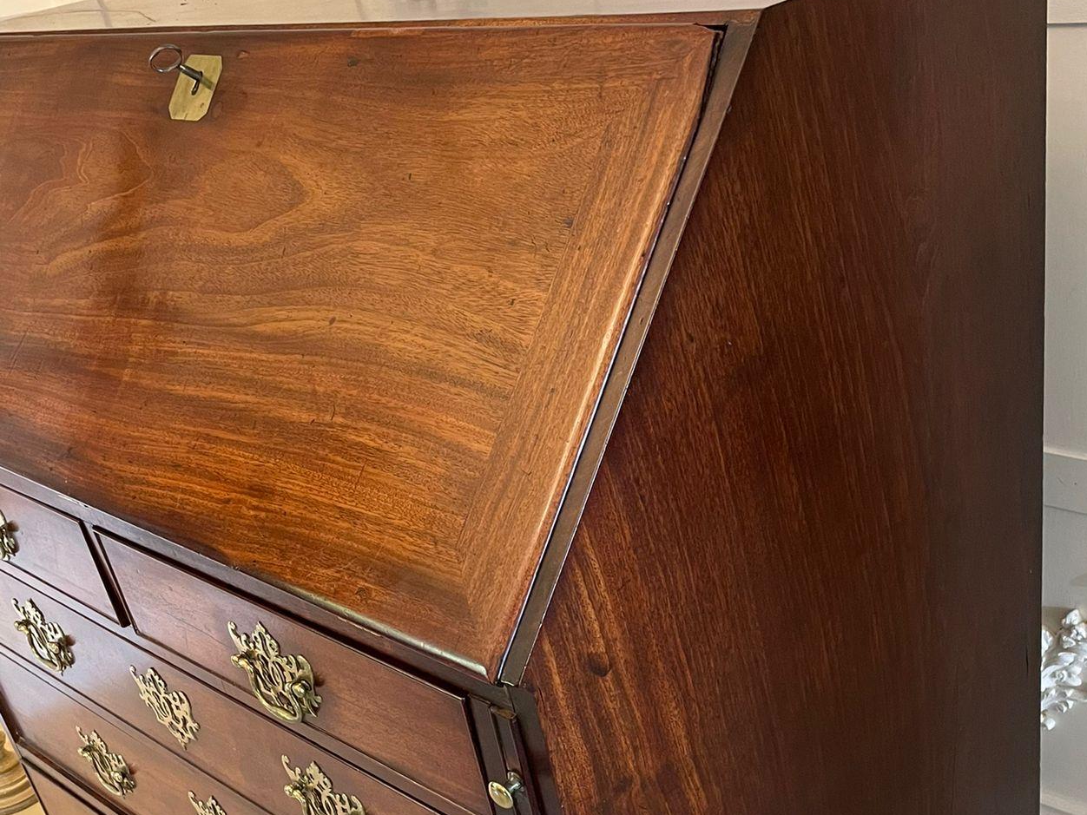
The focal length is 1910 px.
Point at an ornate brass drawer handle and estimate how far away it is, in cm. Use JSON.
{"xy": [276, 675], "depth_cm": 138.3}
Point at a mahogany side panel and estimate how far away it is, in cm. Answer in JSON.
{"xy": [813, 611], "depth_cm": 136.8}
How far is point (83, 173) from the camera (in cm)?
155.1
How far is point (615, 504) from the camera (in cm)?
119.8
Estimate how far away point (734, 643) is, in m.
1.31
